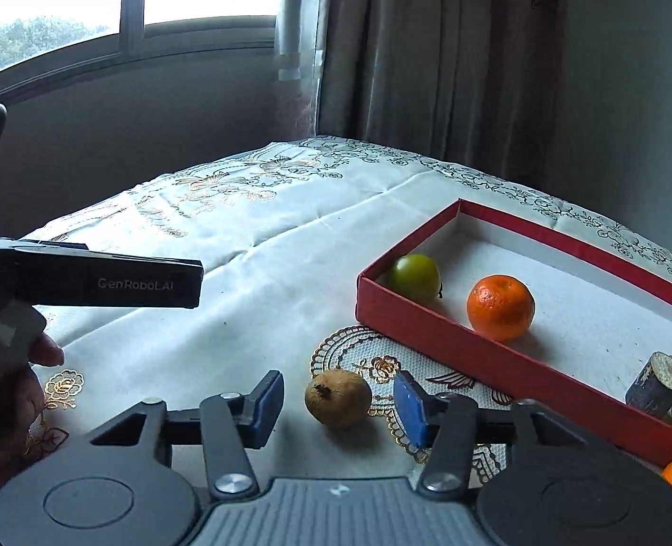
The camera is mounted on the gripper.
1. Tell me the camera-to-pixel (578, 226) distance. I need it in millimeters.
It's 381 millimeters away.
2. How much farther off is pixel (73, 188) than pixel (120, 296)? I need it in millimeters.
573 millimeters behind.
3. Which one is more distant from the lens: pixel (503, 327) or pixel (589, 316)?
Pixel (589, 316), by depth.
